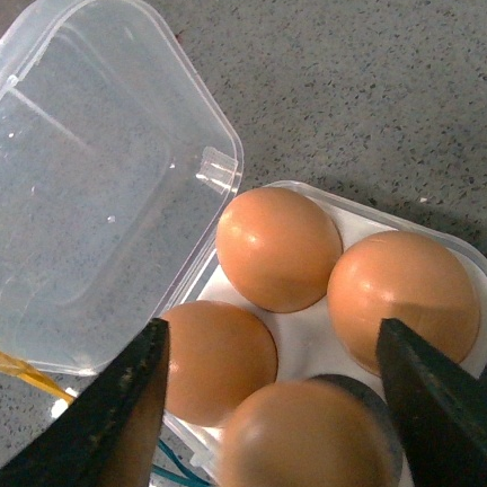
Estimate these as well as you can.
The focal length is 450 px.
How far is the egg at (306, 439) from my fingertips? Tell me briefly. That's about 2.4 centimeters.
